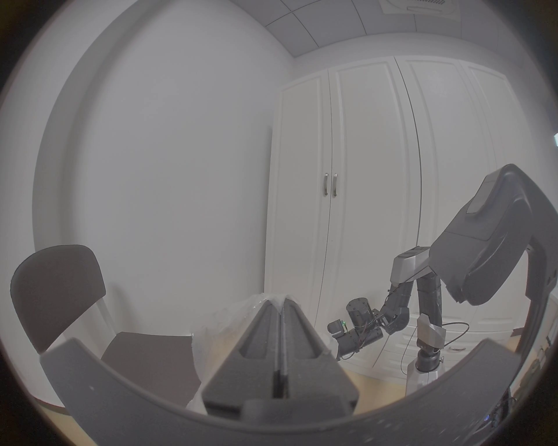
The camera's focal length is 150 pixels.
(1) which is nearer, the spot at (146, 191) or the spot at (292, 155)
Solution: spot at (146, 191)
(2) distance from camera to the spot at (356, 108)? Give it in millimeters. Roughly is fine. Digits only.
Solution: 567
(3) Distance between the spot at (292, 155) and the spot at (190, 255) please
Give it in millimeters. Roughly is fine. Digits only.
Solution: 810
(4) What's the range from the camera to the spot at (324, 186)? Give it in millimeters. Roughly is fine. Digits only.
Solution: 706
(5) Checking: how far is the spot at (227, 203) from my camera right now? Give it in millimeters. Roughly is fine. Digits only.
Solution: 944
